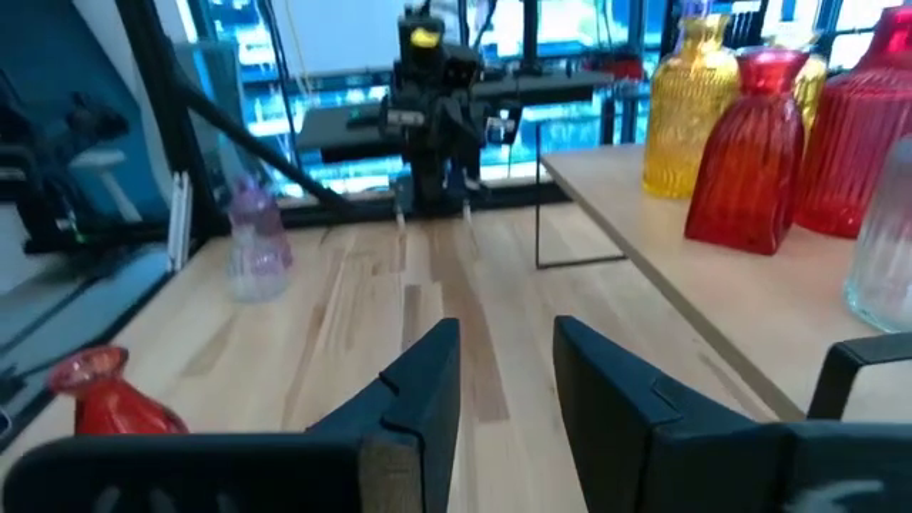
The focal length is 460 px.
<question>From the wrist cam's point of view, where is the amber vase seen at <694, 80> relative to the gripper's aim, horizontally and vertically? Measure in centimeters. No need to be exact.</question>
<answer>15cm right, then 6cm up</answer>
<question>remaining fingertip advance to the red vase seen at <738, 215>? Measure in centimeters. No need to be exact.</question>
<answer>16cm</answer>
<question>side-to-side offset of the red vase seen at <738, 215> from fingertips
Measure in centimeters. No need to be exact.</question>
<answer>15cm right</answer>
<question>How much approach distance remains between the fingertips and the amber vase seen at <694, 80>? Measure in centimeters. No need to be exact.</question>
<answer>26cm</answer>
